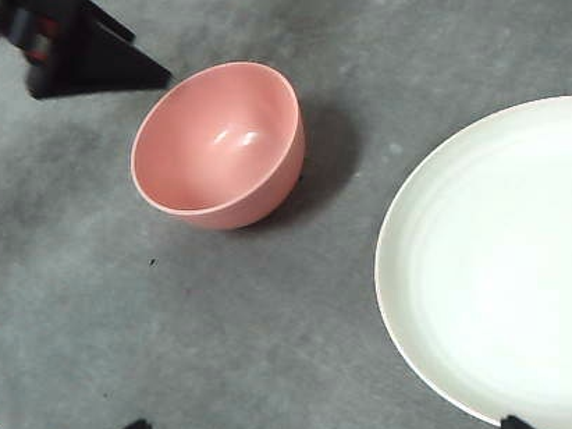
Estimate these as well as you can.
estimated width of the bowl: 11.8 centimetres.
far object the white plate vs the bowl: The bowl.
